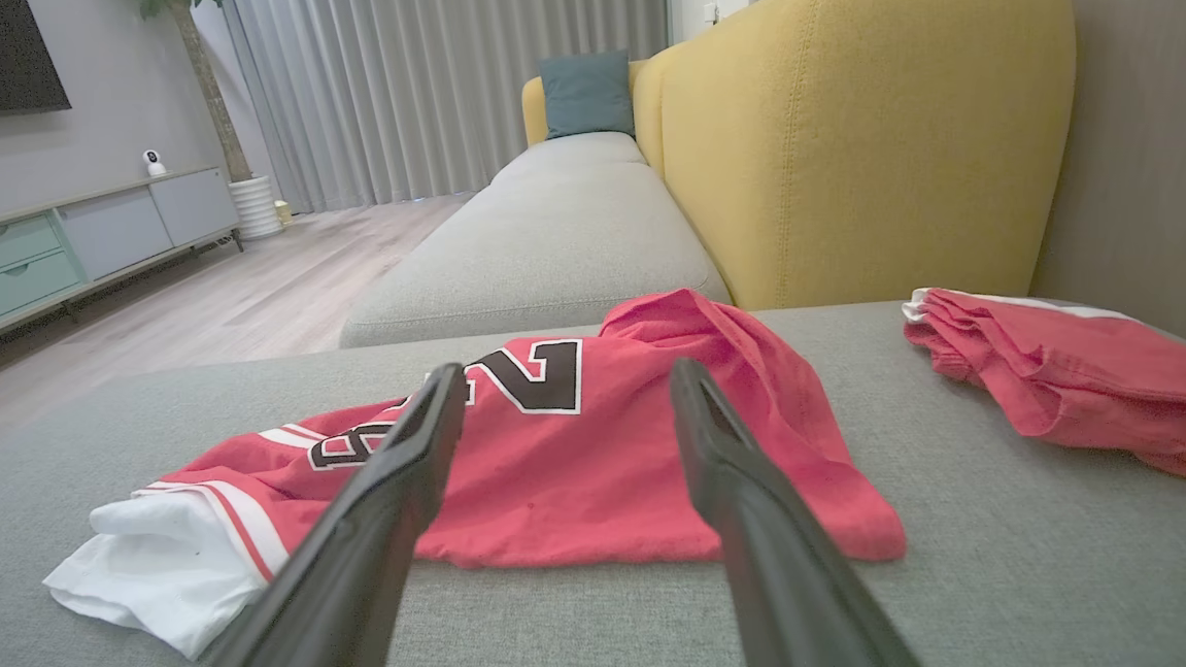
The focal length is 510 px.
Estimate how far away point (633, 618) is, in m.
0.213
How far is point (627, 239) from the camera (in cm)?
79.9
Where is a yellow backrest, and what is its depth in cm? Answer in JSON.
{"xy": [870, 98], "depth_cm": 49.0}
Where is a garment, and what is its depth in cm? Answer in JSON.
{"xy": [1093, 381], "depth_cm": 23.7}
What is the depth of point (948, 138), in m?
0.494
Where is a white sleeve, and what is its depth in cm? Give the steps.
Position in the image: (160, 577)
Opposite edges: (108, 621), (214, 514)
Apparent size = sqrt((214 - 108)**2 + (621 - 514)**2) = 151 px
Physical size ~ 7.4 cm
Depth = focal length * physical size / apparent size = 510 * 7.4 / 151 = 25.0 cm
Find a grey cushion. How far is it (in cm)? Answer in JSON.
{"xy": [1057, 572], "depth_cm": 20.3}
